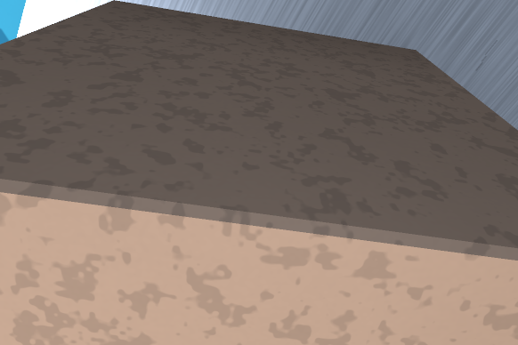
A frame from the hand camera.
Q: Is the box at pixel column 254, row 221 higher or lower than the gripper's aim point in the wrist camera, and by what distance?
A: up: 67 millimeters
Q: How far does the camera sit from the box?
A: 37 millimeters
Q: sideways offset the box vs gripper
A: left: 31 millimeters
Q: Distance between end-effector fingertips and the spot at pixel column 375, row 20?
A: 76 millimeters
